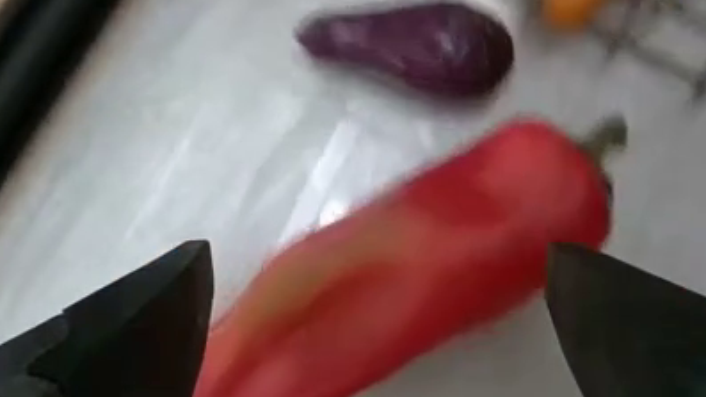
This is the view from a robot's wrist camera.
- is the spot at 141,303 further away than 0.04 m from cam
= yes
- Given the spot at 683,332 and the spot at 256,20, return the one closer to the camera.
= spot at 683,332
- What's the depth to the spot at 118,390 in m?
= 0.070
- Distance of the spot at 504,75 from the lens in m?
= 0.153
- Give me the depth of the spot at 424,73. (in m)
= 0.150
- I'd like the distance from the camera to the spot at 2,72. (in m)
= 0.155
- The spot at 118,390 to the spot at 424,73, how far in m?
= 0.108
- how far the spot at 504,75 from the spot at 141,303
(in m)
= 0.112
